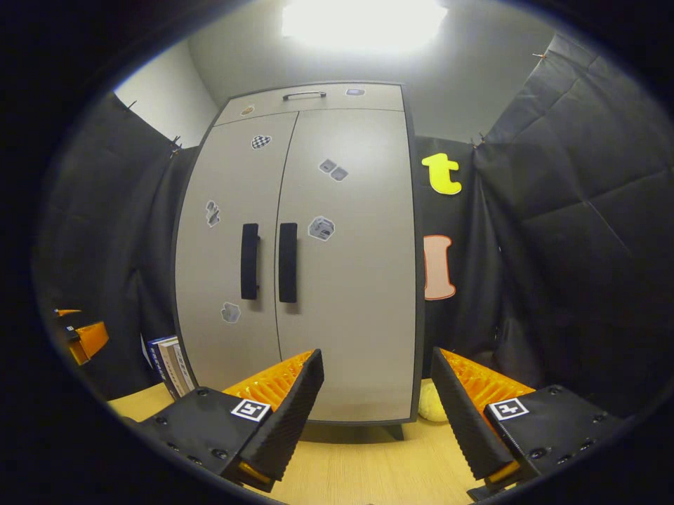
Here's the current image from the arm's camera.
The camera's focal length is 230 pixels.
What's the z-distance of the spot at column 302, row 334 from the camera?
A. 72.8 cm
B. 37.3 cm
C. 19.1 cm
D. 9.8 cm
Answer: B
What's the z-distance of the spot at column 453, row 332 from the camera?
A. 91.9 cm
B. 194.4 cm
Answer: A
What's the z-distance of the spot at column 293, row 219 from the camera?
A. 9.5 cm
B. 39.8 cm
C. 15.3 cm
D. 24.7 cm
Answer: B
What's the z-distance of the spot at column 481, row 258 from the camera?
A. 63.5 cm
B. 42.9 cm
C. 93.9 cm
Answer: C
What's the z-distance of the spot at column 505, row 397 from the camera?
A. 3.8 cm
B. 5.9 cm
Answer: B
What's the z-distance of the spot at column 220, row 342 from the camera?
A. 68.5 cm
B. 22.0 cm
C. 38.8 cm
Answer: C
